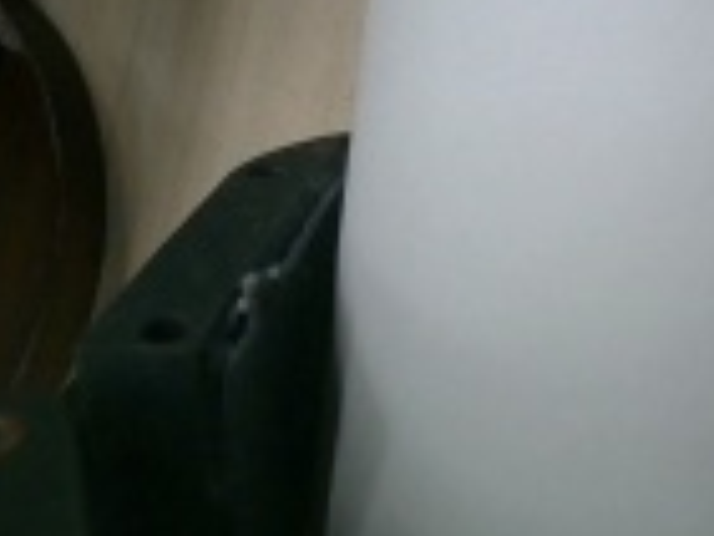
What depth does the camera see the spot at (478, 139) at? About 6.2 cm.
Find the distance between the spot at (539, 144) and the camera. About 5.9 cm.
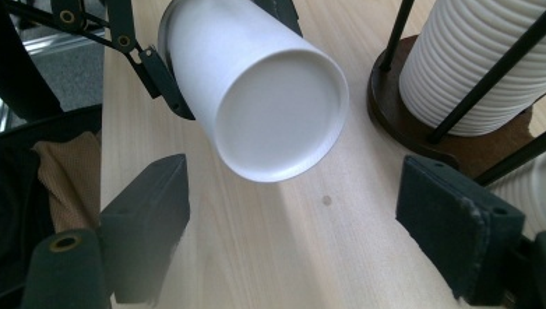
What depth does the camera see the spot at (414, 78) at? About 19.6 cm.
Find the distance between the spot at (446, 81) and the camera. About 17.0 cm.
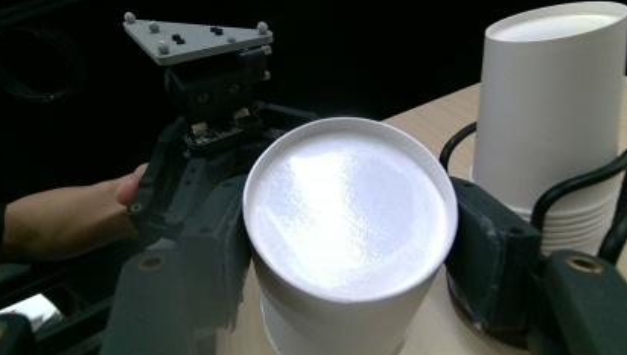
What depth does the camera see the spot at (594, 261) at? About 6.4 cm.
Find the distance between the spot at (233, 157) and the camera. About 20.3 cm.
